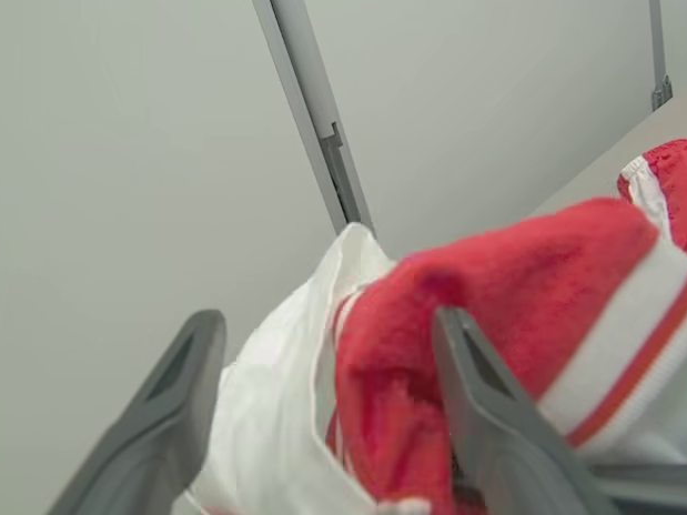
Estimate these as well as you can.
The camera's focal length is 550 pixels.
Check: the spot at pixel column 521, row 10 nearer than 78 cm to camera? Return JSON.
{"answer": false}
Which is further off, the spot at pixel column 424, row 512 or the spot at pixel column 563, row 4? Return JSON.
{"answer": "spot at pixel column 563, row 4"}
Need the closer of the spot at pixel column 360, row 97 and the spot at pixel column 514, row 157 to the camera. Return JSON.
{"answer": "spot at pixel column 360, row 97"}
